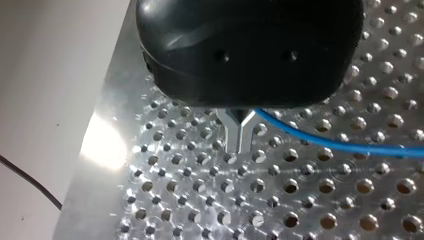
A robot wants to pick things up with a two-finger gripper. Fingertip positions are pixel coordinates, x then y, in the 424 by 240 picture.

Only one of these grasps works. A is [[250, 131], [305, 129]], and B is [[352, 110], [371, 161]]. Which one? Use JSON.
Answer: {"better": "A", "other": "slips"}

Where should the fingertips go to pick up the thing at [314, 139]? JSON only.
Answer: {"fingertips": [[249, 129], [411, 139]]}

